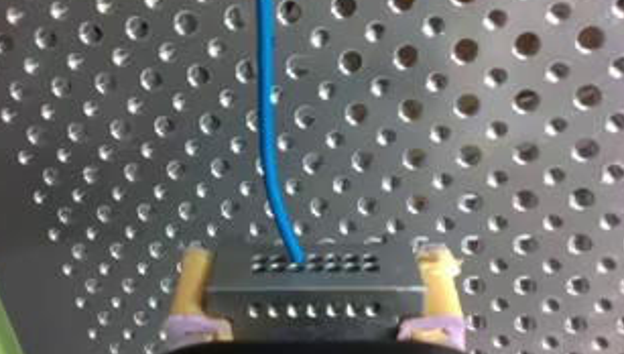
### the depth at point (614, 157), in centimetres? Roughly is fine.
Around 22 centimetres.

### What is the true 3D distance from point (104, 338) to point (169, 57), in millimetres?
Around 159 millimetres.

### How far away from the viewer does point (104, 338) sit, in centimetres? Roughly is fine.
Around 32 centimetres.

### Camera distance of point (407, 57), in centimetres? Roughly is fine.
Around 22 centimetres.

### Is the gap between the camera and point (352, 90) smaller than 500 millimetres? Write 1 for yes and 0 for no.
1

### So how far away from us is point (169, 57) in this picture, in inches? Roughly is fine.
Around 9 inches.

